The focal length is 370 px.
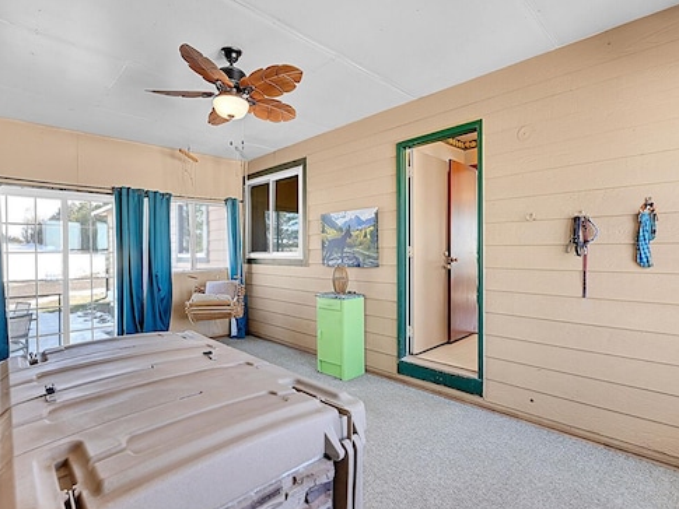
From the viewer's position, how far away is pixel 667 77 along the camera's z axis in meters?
2.39

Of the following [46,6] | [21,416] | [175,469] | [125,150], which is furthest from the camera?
[125,150]

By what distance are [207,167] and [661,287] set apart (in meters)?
4.95

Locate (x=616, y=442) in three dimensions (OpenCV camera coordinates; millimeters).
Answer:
(1775, 1216, 2559)

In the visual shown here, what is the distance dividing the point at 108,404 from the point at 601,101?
3.19 meters

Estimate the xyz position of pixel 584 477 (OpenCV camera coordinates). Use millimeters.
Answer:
(1381, 1270, 2239)

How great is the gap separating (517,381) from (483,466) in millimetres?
859

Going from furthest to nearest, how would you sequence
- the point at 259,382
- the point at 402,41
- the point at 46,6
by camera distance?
the point at 402,41 → the point at 46,6 → the point at 259,382

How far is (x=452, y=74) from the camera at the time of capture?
3115 mm

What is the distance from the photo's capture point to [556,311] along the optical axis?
9.14 feet

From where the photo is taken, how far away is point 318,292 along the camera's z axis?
14.9ft

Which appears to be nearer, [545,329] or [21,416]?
[21,416]

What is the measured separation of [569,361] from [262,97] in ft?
9.44

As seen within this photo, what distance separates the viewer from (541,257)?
9.34 feet

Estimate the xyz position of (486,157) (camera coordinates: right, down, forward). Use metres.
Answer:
(1.17, -0.78, 3.12)

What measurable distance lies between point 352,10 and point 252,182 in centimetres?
360

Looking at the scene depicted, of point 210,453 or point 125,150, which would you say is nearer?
point 210,453

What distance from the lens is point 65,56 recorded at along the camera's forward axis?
8.38ft

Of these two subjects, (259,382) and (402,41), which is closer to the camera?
(259,382)

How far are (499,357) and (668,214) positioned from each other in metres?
1.43

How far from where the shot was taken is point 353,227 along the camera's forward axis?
4.15m

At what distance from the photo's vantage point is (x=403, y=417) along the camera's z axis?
297 cm

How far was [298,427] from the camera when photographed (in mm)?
1005
